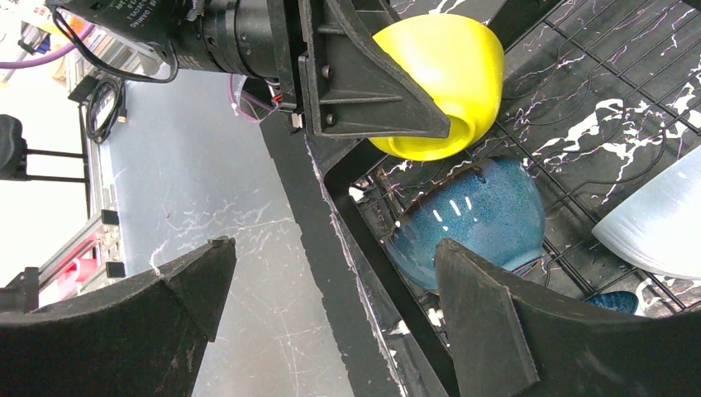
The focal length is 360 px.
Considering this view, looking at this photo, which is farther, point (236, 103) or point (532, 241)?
point (236, 103)

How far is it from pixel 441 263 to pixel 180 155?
58.5cm

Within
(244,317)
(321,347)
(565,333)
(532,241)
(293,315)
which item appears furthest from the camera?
(244,317)

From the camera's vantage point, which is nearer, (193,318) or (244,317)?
(193,318)

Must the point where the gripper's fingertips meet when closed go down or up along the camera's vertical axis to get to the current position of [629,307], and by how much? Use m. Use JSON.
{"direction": "down", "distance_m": 0.051}

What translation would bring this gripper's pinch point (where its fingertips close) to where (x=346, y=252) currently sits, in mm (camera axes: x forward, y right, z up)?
(257, 3, -39)

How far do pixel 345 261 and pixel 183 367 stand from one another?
0.307m

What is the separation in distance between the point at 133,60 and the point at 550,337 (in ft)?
3.007

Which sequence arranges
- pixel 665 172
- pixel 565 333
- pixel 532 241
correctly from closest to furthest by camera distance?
1. pixel 565 333
2. pixel 665 172
3. pixel 532 241

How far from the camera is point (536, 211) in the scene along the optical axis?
23.5cm

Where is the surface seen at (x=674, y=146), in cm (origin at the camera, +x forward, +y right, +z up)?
(27.7, 25.3, 4.3)

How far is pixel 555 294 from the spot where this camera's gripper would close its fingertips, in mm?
85

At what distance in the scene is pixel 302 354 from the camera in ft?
1.360

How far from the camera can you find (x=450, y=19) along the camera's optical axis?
21.5 cm

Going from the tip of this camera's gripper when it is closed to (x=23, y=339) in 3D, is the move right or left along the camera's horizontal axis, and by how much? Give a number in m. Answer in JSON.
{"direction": "left", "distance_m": 0.040}

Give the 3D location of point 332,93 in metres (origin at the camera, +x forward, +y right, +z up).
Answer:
(0.214, -0.011, 0.065)

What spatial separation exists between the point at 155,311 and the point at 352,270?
318 mm

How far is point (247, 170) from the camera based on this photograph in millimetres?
517

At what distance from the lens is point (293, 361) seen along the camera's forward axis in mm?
420

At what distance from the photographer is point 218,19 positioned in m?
0.216

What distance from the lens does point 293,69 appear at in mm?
208

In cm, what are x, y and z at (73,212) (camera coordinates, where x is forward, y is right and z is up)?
(199.1, -155.7, -5.6)

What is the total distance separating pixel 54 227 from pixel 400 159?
7.398 ft

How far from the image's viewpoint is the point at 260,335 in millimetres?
452

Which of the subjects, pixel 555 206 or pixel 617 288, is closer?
pixel 617 288

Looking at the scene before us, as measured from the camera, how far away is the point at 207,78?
61.1 cm

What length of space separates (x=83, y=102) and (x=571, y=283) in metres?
1.045
